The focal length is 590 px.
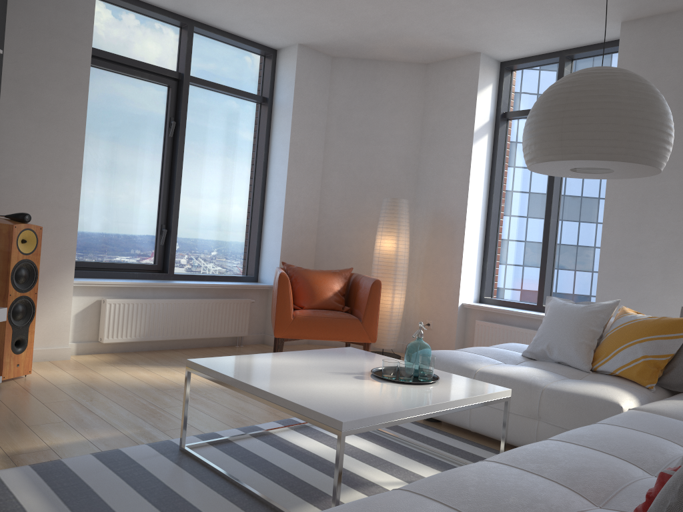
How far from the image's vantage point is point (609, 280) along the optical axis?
183 inches

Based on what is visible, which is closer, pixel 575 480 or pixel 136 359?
pixel 575 480

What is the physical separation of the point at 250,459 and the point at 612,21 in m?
4.25

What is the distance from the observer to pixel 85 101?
449 centimetres

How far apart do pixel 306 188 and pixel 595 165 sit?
12.7 ft

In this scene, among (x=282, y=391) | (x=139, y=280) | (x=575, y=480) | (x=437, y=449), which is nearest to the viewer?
(x=575, y=480)

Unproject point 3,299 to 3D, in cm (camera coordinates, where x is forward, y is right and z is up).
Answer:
(369, -211, -27)

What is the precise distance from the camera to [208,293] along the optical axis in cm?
551

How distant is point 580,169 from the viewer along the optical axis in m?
2.84

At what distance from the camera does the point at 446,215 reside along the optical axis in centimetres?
583

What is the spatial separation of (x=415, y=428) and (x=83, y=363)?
2574mm

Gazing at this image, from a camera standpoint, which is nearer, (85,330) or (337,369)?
(337,369)

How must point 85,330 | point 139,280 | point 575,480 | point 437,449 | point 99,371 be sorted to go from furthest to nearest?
point 139,280 → point 85,330 → point 99,371 → point 437,449 → point 575,480

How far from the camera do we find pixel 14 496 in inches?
86.6

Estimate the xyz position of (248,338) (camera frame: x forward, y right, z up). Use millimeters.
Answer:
(5830, -917, -812)

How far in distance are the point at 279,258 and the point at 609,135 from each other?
3989mm

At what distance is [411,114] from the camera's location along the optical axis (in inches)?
241

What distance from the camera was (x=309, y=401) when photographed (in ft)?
7.37

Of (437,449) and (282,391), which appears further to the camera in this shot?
(437,449)

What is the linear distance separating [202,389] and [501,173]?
361 centimetres

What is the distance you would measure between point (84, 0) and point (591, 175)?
386 cm

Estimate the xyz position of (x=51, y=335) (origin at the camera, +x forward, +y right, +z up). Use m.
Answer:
(4.44, -2.18, -0.60)

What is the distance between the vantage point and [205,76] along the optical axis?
5.68 metres
